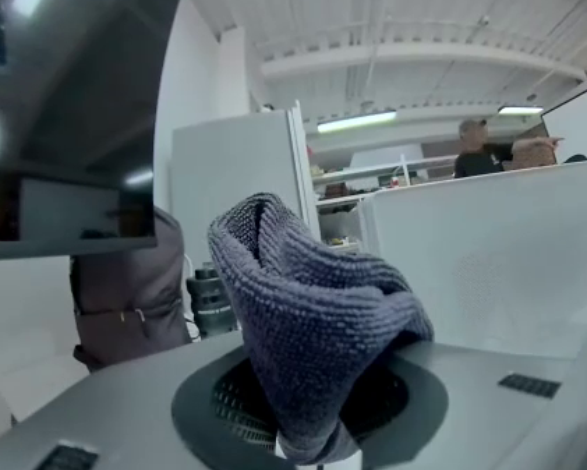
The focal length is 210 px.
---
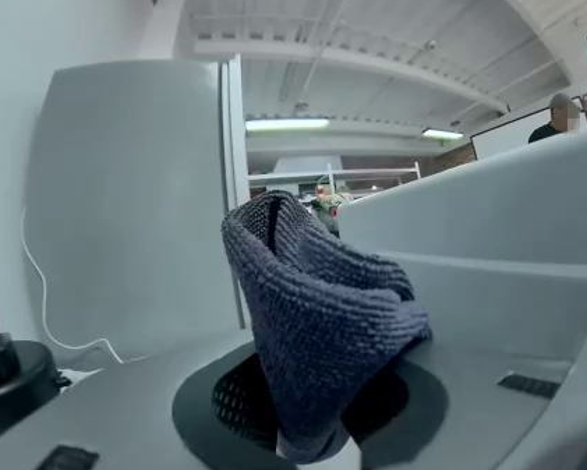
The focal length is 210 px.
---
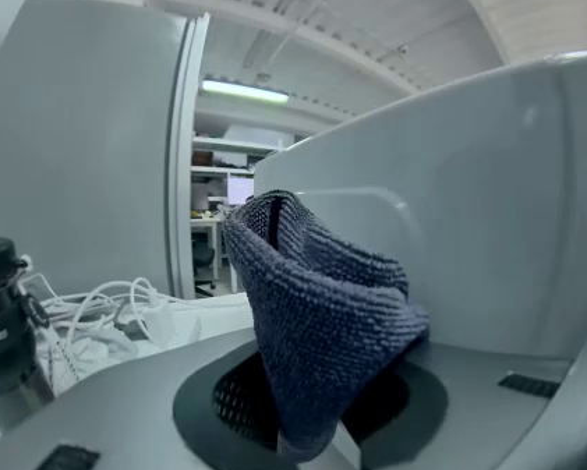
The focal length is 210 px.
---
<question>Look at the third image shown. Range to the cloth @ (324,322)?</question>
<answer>The distance between the lens and the cloth @ (324,322) is 60 mm.</answer>
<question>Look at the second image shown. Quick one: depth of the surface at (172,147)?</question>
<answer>The distance from the camera to the surface at (172,147) is 431 mm.</answer>
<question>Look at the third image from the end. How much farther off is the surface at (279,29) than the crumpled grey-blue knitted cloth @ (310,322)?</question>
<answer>The difference in camera distance, the surface at (279,29) minus the crumpled grey-blue knitted cloth @ (310,322), is 1408 mm.</answer>
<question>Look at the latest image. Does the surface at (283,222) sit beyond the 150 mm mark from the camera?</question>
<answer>No.</answer>
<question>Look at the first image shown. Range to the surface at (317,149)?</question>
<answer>From the lens, the surface at (317,149) is about 3661 mm away.</answer>
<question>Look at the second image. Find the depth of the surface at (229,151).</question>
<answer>From the lens, the surface at (229,151) is about 479 mm away.</answer>
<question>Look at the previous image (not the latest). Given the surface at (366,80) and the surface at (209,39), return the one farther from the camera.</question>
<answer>Out of the surface at (366,80) and the surface at (209,39), the one further from the camera is the surface at (366,80).</answer>
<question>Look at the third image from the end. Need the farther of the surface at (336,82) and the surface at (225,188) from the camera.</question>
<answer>From the camera's viewpoint, the farther of the surface at (336,82) and the surface at (225,188) is the surface at (336,82).</answer>
